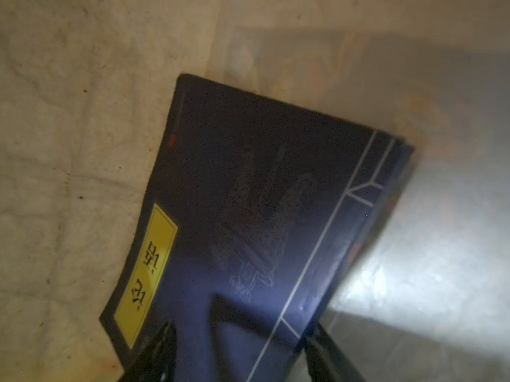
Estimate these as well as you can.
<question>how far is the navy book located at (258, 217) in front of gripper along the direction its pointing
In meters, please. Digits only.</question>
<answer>0.030</answer>
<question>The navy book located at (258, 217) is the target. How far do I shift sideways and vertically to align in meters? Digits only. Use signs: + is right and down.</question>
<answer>(0.006, -0.036)</answer>
